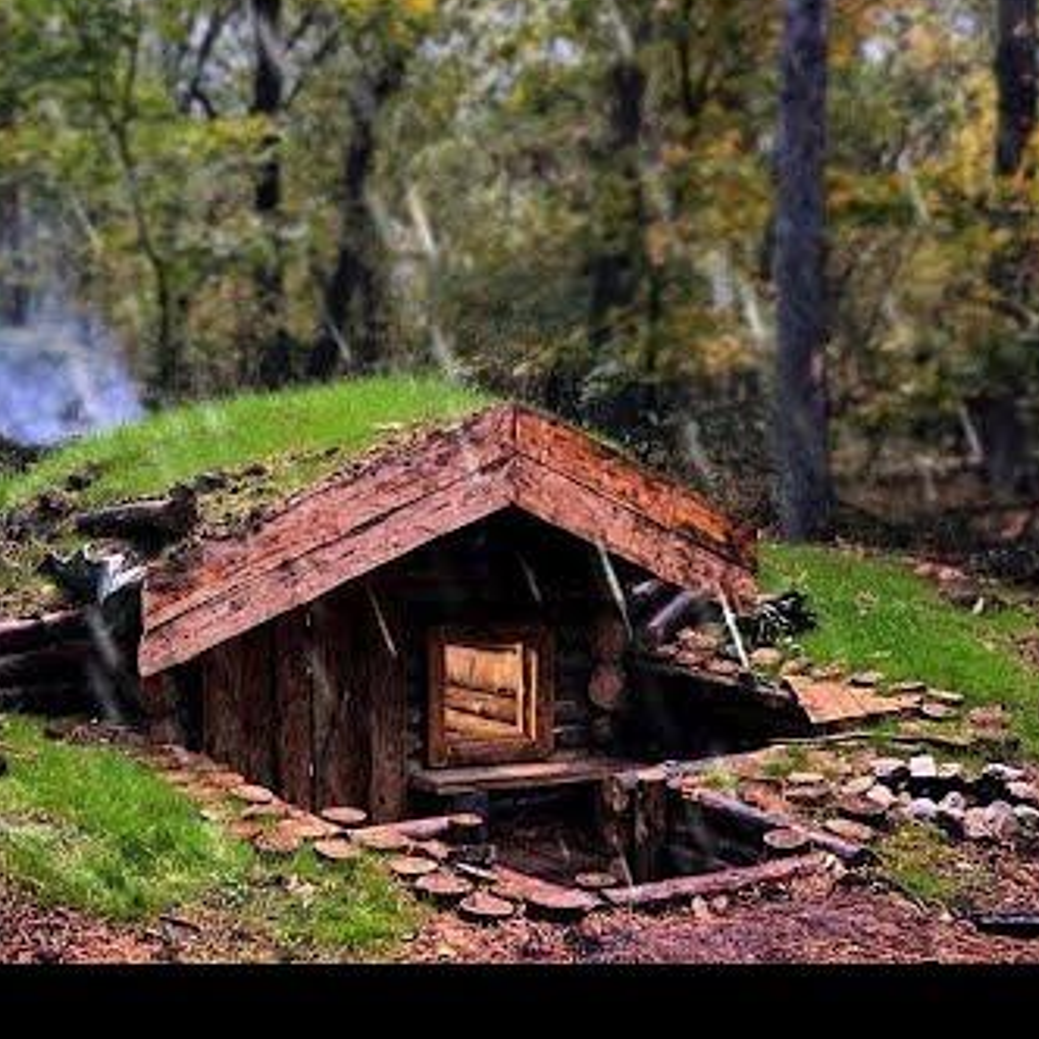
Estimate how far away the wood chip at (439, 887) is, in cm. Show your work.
Edges: (413, 883), (475, 890)
Actual size ≈ 28.3 cm
Size in the image = √((475 − 413)² + (890 − 883)²) = 62 px
Focal length ≈ 1400 px
Distance from the camera = focal length × actual size ÷ size in the image = 1400 × 28.3 ÷ 62 = 639.0 cm
